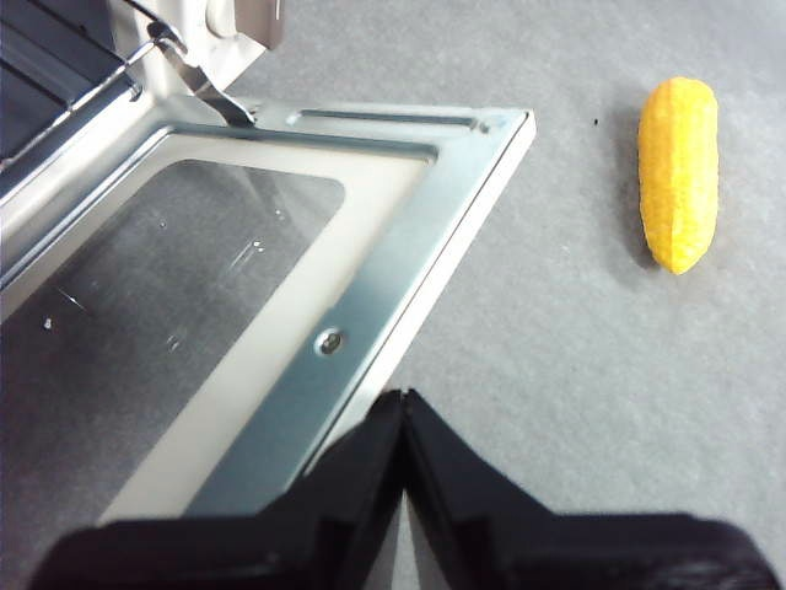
Question: For this image, determine the depth of the yellow corn cob. Give it in cm.
Answer: 32.7

Question: Relative to the hand, does the yellow corn cob fall on the left or right?
Answer: right

Question: Measure how far the yellow corn cob sits above or below the gripper's centerline in the wrist view. Give it in cm.
Answer: up by 2.4

